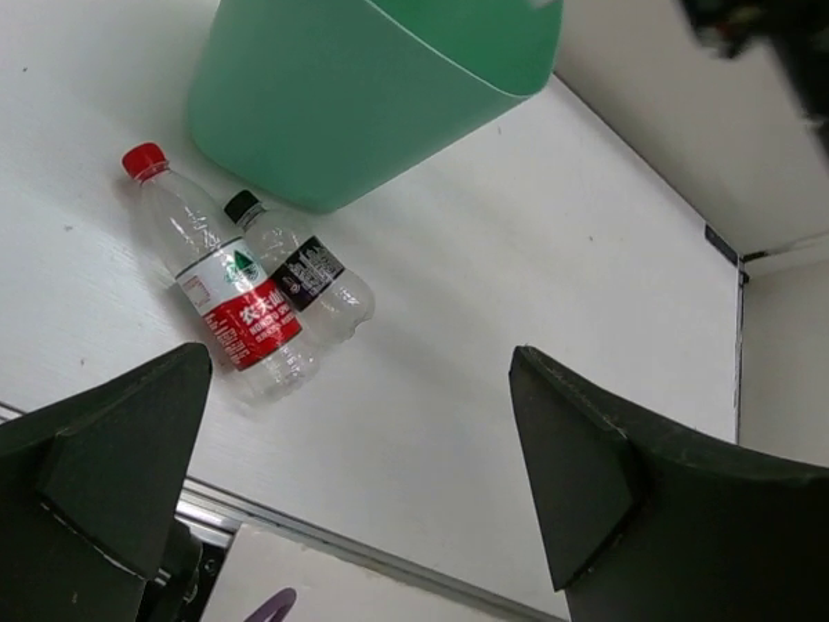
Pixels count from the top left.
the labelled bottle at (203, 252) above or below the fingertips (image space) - Above
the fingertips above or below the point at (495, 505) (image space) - Above
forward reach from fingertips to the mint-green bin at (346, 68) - 23 centimetres
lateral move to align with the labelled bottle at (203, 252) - Left 13 centimetres
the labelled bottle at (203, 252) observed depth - 41 centimetres
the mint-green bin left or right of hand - Left
